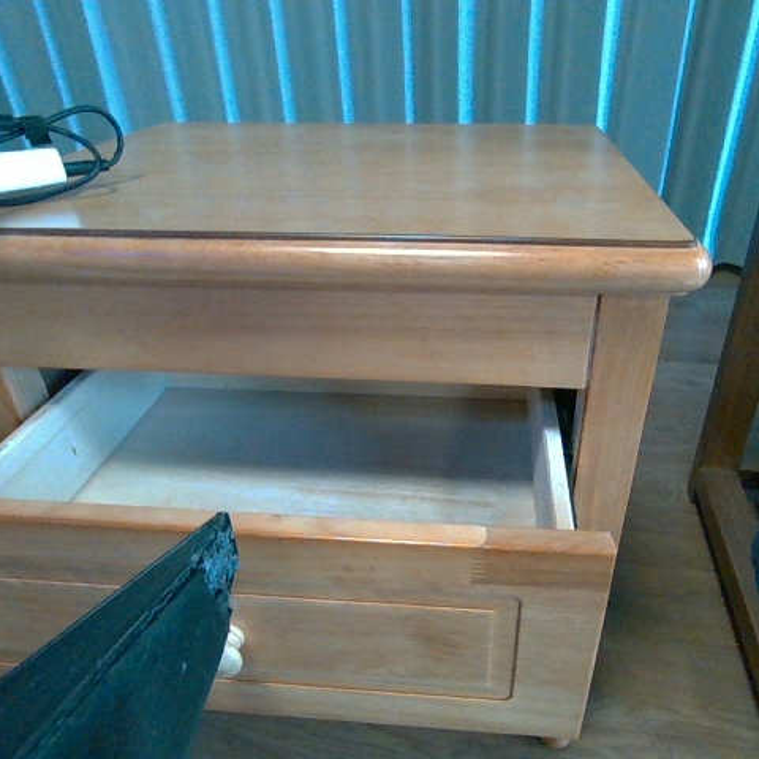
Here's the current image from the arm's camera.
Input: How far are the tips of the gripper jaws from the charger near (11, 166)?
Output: ~0.409 m
